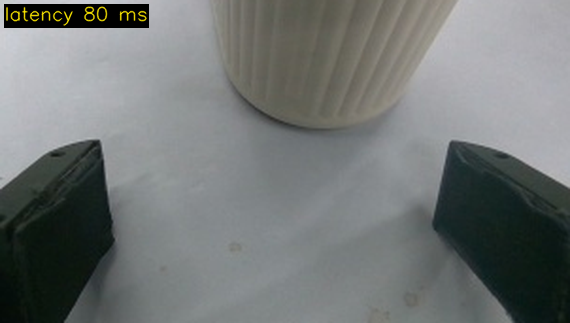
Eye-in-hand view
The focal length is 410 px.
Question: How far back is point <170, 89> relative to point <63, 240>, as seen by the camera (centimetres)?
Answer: 5.0 cm

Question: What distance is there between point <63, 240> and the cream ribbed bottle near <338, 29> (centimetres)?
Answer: 6.6 cm

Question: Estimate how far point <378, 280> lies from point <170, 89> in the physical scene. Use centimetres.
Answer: 7.7 cm

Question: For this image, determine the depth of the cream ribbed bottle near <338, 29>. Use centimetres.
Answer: 8.4 cm

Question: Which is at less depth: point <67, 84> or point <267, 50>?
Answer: point <267, 50>

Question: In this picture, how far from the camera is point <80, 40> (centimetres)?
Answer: 12.3 cm

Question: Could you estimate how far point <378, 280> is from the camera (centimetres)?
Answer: 10.1 cm

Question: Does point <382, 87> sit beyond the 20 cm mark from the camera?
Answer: no

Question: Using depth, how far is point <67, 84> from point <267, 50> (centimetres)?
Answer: 6.4 cm

